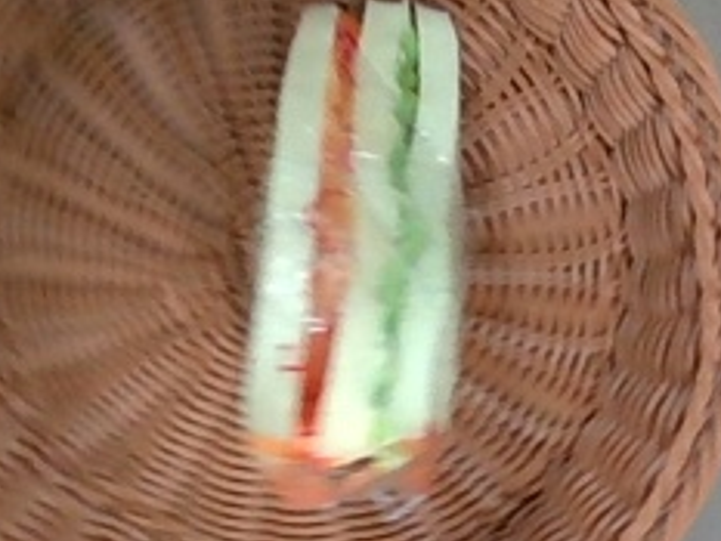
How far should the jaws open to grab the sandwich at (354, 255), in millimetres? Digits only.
52
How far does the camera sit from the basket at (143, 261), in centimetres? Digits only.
40.0
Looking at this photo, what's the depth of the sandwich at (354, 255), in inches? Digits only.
11.9
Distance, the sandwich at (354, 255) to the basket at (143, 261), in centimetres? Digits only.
12.9
